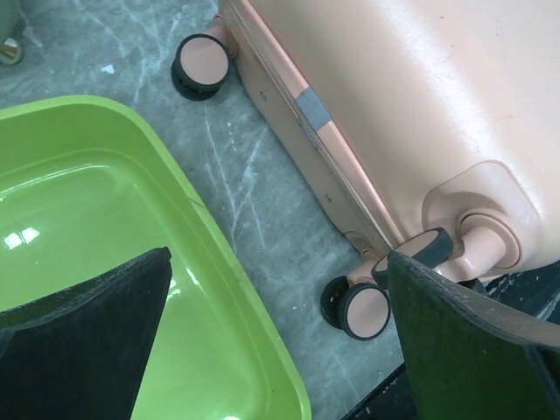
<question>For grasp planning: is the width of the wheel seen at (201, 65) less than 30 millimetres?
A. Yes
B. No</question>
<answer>B.</answer>
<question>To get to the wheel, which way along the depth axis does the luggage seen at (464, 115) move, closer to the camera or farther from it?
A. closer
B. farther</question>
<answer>B.</answer>
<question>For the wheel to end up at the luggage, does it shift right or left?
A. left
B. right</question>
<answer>B.</answer>
